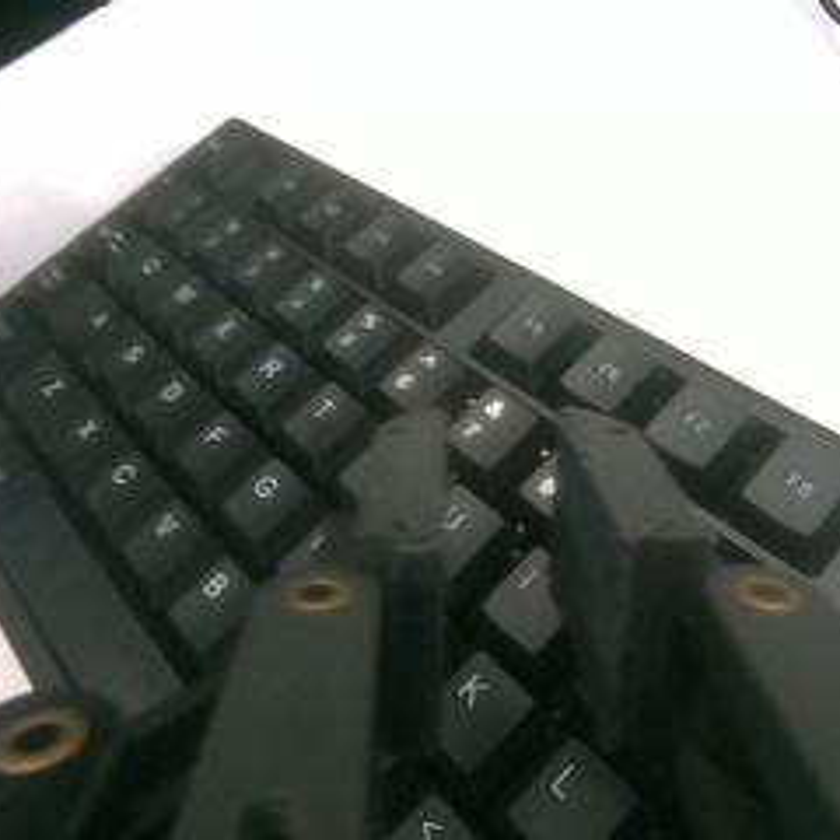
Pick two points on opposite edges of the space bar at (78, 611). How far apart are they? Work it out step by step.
True span ~ 1.6 cm
Endpoints: (42, 637), (114, 587)
Span in the image = sqrt((114 - 42)**2 + (637 - 587)**2) = 88 px
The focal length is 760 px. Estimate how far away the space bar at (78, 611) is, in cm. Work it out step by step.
Depth = focal length * true span / span in the image = 760 * 1.6 / 88 = 13.8 cm
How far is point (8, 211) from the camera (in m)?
0.266
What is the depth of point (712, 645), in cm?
6.5
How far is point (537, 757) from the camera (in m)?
0.109
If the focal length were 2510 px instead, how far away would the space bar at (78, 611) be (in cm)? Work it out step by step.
Depth = focal length * true span / span in the image = 2510 * 1.6 / 88 = 45.6 cm
